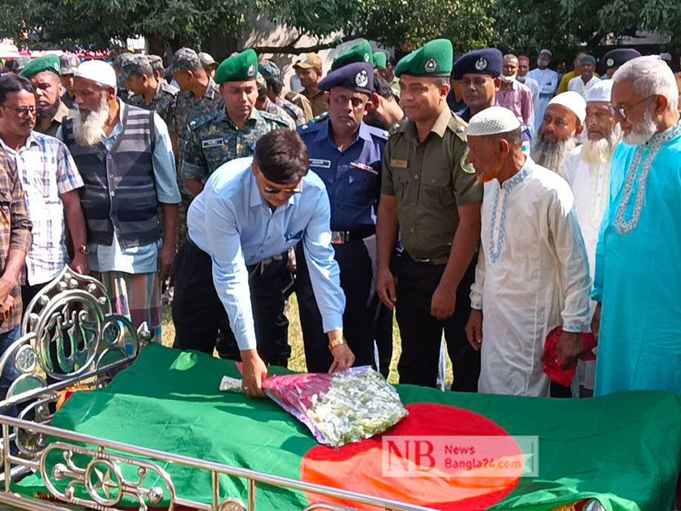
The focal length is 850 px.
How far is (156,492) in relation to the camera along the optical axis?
2855 millimetres

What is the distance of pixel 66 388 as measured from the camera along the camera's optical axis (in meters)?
3.90

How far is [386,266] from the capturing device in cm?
441

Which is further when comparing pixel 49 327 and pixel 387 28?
pixel 387 28

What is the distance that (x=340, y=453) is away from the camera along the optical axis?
3259 millimetres

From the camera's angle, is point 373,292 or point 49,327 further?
point 373,292

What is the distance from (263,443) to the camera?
3.31m

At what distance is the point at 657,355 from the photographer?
3.42m

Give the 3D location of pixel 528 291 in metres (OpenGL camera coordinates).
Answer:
(0.83, -0.16, -3.74)

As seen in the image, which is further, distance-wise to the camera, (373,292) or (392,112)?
(392,112)

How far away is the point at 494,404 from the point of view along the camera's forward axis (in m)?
3.56

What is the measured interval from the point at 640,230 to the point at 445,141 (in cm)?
114

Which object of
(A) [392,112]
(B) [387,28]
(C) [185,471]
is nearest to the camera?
(C) [185,471]

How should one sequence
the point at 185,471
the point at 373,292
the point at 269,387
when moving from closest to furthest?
the point at 185,471 < the point at 269,387 < the point at 373,292

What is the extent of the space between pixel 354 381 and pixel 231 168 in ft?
3.64

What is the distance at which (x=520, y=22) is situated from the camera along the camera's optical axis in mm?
16031

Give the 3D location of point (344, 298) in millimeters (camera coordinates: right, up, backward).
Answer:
(22, -208, -4095)

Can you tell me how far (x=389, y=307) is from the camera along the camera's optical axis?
4463 mm

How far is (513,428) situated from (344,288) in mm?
1404

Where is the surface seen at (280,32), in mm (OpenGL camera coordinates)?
(-1281, 4813, -18421)

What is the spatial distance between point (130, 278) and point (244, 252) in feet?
3.64

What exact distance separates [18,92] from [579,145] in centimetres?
312

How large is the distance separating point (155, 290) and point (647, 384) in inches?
112
